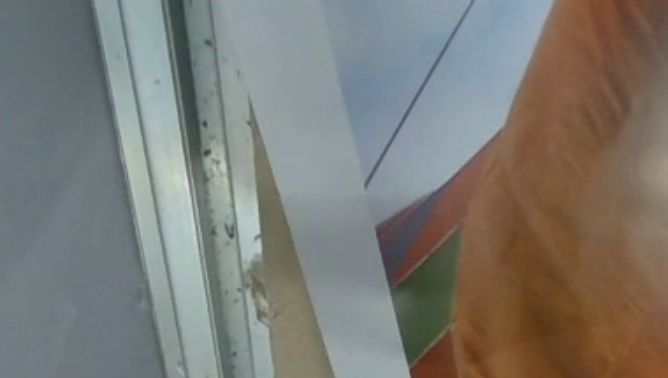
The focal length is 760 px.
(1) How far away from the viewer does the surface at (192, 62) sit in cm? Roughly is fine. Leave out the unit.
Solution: 16
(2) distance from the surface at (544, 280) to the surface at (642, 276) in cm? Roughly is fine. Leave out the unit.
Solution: 2
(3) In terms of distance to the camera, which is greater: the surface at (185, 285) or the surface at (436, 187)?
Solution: surface at (185, 285)
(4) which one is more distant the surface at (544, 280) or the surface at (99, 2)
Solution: surface at (99, 2)
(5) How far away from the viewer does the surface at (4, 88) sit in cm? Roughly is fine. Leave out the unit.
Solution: 16
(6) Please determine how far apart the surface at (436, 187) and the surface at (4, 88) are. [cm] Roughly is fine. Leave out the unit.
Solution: 9
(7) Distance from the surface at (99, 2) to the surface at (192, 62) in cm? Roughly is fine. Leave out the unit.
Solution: 3
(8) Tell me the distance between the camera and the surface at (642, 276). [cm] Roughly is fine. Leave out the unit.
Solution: 15
